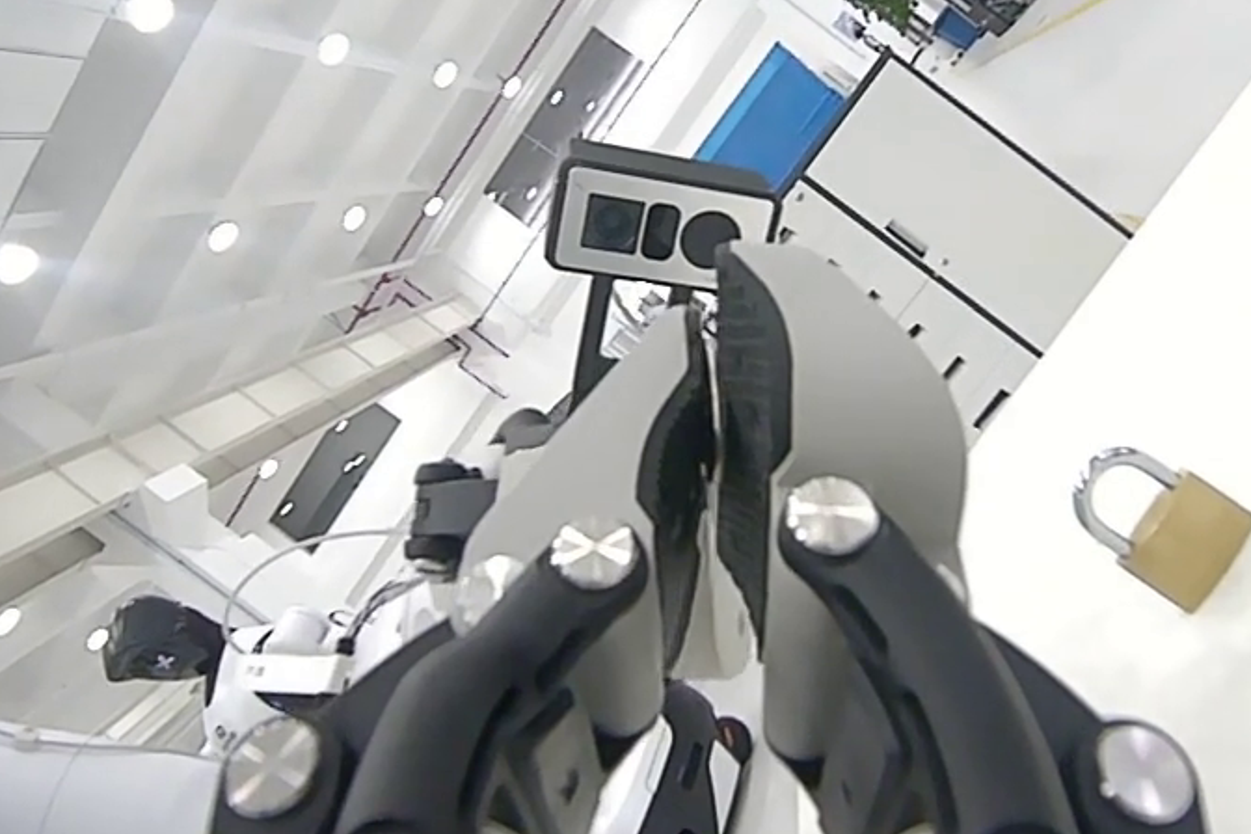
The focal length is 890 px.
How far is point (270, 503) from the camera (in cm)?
612.7
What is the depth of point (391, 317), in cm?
664.6
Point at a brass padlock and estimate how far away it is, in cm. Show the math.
Pixel: (1188, 535)
Edge pixels: (1125, 564), (1189, 473)
Span in the image = √((1189 − 1125)² + (564 − 473)²) = 111 px
Physical span ≈ 4.1 cm
Depth = focal length × physical span ÷ span in the image = 890 × 4.1 ÷ 111 = 32.9 cm
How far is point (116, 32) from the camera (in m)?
3.91
